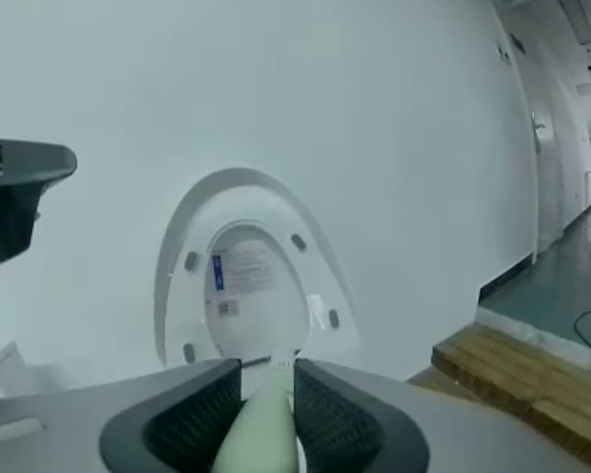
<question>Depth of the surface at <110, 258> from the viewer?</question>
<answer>0.448 metres</answer>
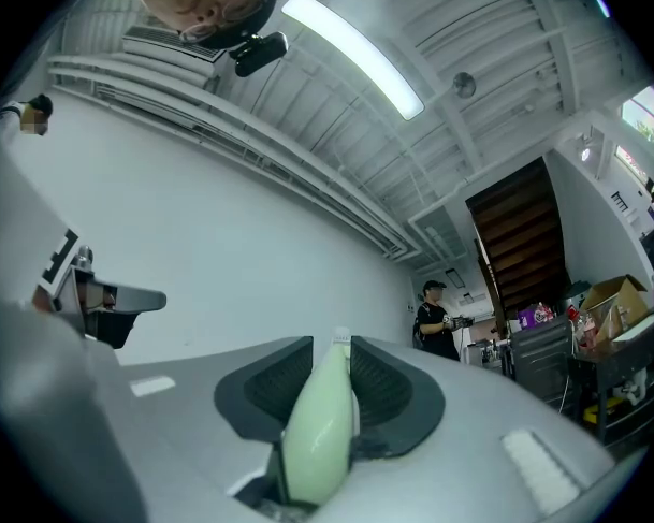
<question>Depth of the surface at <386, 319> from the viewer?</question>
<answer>1.849 metres</answer>
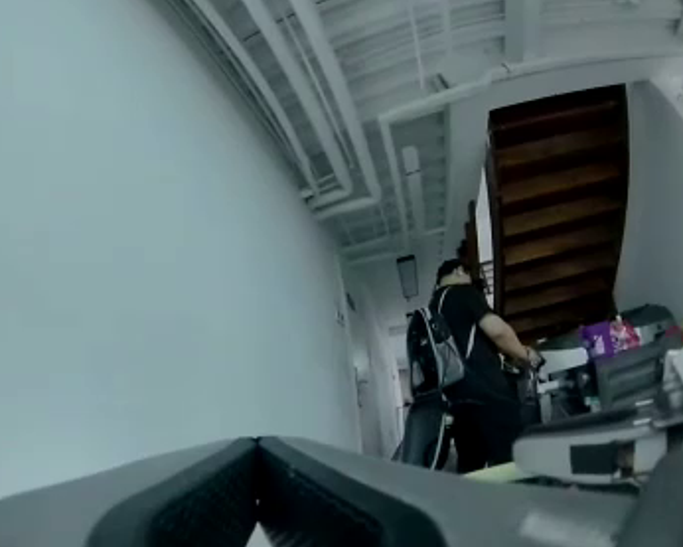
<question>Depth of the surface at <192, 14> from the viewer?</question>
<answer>1.015 metres</answer>
